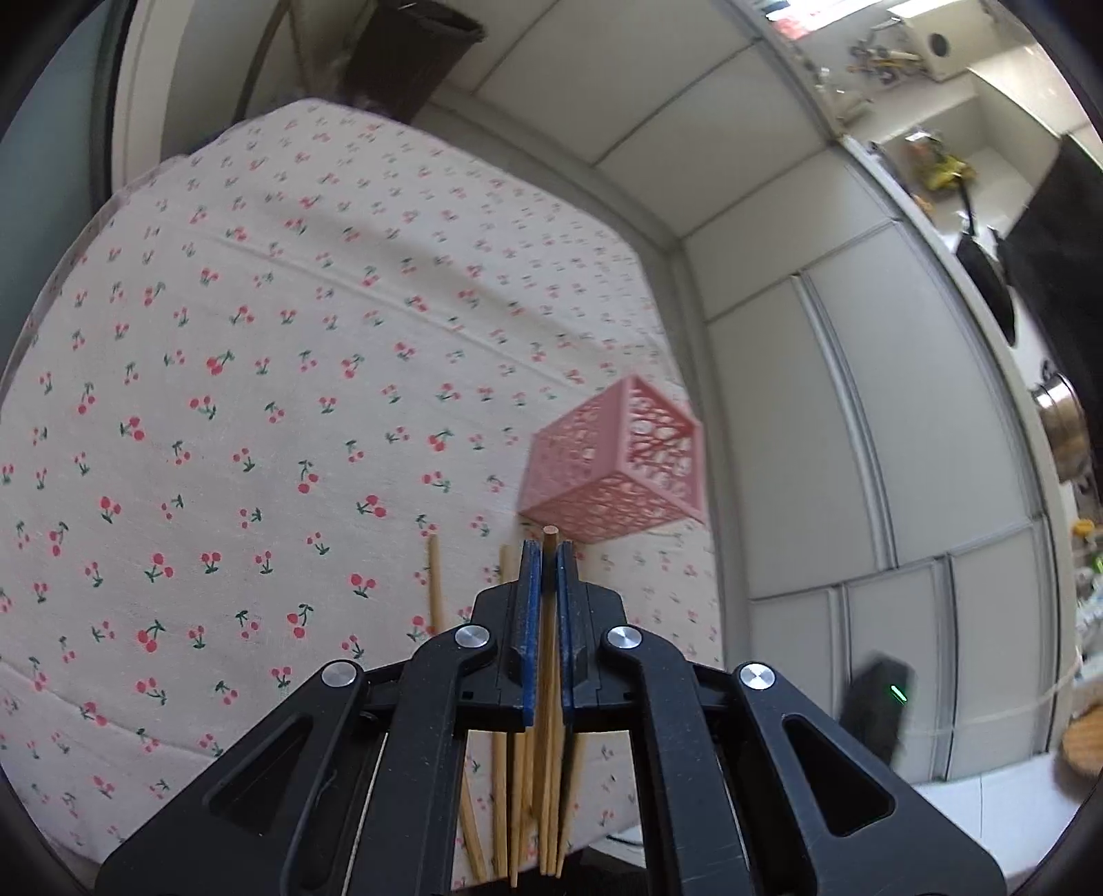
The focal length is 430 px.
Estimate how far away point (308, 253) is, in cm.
24.5
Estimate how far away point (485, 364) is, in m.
0.319
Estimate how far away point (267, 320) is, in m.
0.215
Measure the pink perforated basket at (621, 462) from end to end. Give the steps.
True size ≈ 12.7 cm
Endpoints: (523, 476), (702, 442)
Apparent size = √((702 − 523)² + (476 − 442)²) = 182 px
